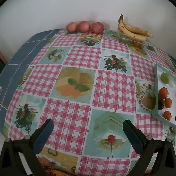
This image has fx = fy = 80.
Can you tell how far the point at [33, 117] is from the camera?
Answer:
About 7.2 in
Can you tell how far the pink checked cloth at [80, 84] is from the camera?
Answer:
About 9.3 in
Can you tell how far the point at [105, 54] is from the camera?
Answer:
About 11.8 in
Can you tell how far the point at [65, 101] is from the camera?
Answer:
About 8.3 in
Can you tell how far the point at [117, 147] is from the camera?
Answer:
About 5.8 in
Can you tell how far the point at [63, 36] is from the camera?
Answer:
About 15.5 in
